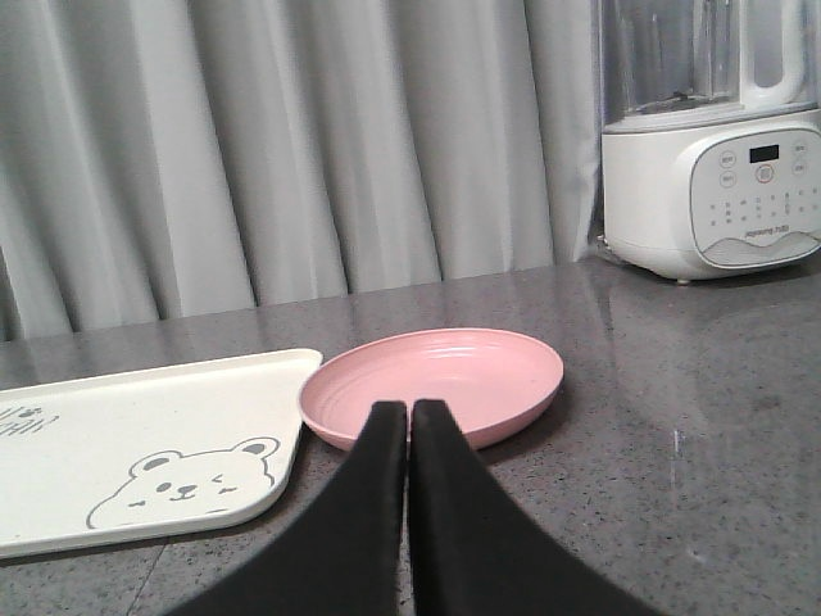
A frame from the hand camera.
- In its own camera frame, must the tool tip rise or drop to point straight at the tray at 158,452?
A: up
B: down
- B
